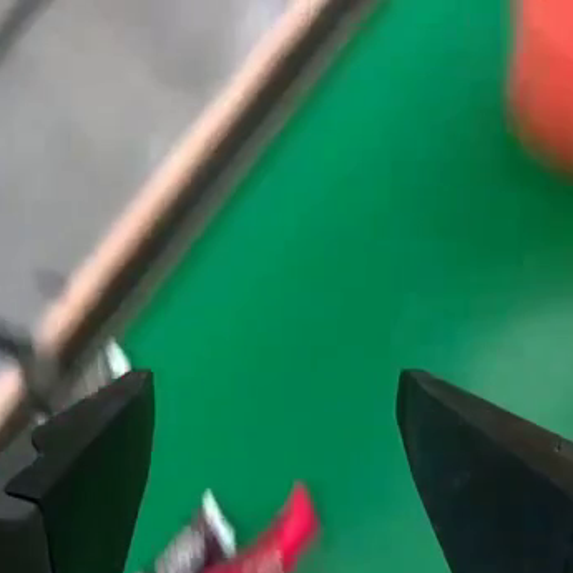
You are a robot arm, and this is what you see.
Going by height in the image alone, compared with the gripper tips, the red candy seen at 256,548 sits lower.
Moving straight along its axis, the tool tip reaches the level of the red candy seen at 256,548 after 15.2 cm.
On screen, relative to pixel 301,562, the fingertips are higher.
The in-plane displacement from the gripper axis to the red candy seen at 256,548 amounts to 0.2 cm to the right and 18.9 cm down.
